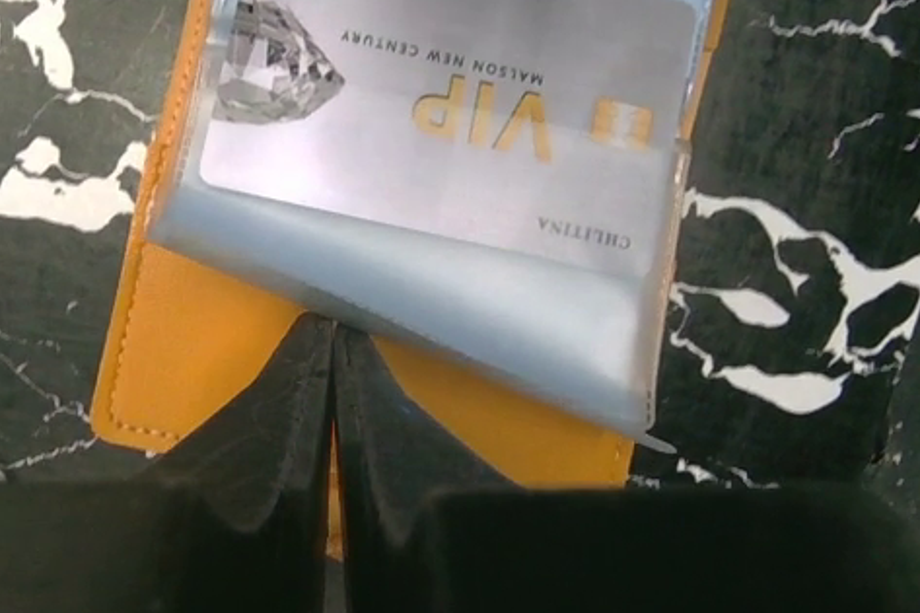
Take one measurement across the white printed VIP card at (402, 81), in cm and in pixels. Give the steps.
True span ≈ 8.3 cm
Edge pixels: (230, 43), (677, 142)
Span in the image = √((677 − 230)² + (142 − 43)²) = 458 px
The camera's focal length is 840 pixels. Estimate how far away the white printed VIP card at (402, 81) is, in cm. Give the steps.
Distance from the camera = focal length × true span / span in the image = 840 × 8.3 / 458 = 15.2 cm
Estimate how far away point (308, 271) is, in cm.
14.8
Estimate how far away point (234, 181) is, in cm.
14.9
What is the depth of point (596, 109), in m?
0.15
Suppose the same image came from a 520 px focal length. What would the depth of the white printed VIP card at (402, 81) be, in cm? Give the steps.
Distance from the camera = focal length × true span / span in the image = 520 × 8.3 / 458 = 9.4 cm
